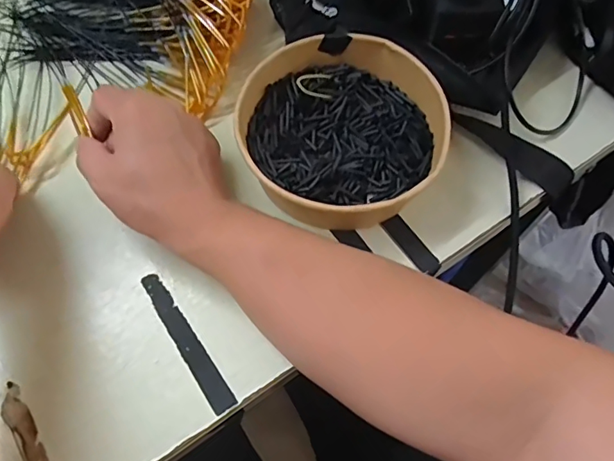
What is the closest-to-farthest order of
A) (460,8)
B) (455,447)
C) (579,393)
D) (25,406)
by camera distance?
(579,393)
(455,447)
(25,406)
(460,8)

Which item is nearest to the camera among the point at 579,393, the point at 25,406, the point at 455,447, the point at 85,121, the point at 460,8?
the point at 579,393

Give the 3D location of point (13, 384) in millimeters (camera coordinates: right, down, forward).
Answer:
(-181, 95, 314)

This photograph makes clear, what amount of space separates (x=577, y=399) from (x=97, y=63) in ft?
1.330

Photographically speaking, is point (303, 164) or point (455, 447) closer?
point (455, 447)

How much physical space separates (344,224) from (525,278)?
83.5cm

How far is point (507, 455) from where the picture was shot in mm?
246

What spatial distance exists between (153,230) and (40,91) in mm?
180

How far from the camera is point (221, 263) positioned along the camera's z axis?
0.977 feet

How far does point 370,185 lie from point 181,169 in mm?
126

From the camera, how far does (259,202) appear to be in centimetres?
36.4

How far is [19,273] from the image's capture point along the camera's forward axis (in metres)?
0.344

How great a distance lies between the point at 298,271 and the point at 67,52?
11.14 inches

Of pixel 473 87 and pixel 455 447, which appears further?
pixel 473 87

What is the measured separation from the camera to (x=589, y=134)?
438 millimetres

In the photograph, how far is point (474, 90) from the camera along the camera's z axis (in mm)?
369

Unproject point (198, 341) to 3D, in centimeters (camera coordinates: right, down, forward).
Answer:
(-6.9, 7.1, 32.6)

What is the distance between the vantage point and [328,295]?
0.284 m

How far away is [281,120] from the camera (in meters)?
0.373

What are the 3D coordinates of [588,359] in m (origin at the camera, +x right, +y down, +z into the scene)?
(0.138, 0.063, 0.250)

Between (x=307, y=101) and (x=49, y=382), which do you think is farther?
(x=307, y=101)

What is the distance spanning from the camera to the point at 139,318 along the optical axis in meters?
0.332

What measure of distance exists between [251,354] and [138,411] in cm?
7.6
